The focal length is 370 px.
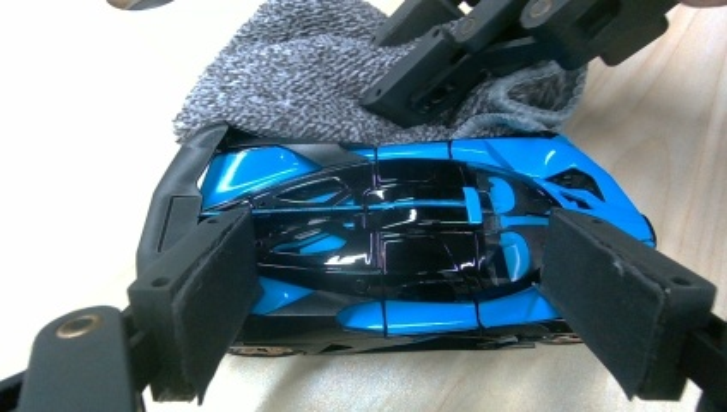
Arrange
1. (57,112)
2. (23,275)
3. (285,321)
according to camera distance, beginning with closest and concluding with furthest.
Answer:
(285,321) < (23,275) < (57,112)

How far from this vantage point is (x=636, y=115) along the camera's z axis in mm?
168

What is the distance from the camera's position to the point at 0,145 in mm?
164

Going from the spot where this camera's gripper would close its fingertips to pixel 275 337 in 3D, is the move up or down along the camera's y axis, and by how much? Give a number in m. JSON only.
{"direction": "down", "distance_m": 0.024}

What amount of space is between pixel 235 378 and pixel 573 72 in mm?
145

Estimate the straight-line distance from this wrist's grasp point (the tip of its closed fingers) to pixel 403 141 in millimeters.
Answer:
35

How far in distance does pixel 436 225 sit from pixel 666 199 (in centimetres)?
11.3

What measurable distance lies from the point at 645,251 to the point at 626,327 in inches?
0.57

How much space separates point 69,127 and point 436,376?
7.37 inches

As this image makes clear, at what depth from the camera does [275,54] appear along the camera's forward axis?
0.136 meters

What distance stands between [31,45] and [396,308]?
240mm

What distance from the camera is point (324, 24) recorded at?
0.145 metres

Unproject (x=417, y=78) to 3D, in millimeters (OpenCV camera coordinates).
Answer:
(17, -41, 120)

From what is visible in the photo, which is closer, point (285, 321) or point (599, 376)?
point (285, 321)

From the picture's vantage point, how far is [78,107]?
6.86 inches

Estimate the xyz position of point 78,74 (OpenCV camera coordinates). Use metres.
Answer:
(-0.143, -0.066, 0.185)

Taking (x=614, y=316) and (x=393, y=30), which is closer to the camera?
(x=614, y=316)

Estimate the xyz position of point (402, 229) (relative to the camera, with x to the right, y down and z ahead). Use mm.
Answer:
(10, 6, 95)

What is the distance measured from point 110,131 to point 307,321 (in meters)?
0.142

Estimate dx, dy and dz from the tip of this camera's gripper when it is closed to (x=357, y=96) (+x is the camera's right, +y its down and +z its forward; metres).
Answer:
(-0.012, -0.047, 0.021)

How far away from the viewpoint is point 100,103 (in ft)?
0.575

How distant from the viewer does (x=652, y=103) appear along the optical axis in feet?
0.565

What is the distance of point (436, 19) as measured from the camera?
136 millimetres

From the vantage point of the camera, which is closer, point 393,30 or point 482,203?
point 482,203

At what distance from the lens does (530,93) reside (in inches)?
4.74

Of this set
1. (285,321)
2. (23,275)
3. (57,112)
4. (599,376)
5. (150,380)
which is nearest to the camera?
(150,380)

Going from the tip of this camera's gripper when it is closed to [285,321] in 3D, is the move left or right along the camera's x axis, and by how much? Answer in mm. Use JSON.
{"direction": "left", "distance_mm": 28}
